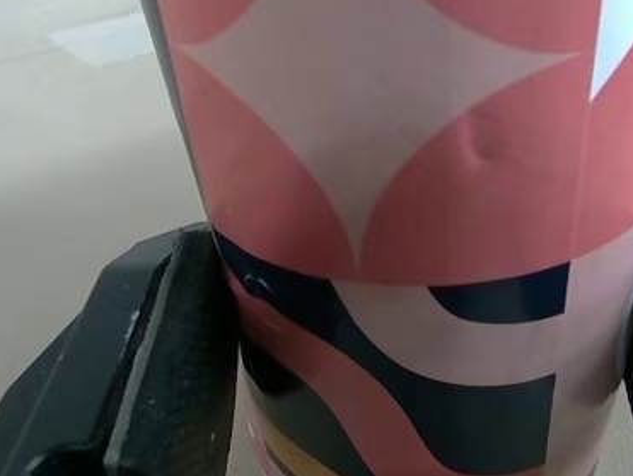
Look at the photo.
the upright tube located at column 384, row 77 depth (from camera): 2 in
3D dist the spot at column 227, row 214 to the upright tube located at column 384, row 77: 1 in
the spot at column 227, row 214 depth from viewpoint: 3 in
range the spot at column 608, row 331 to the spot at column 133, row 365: 2 in
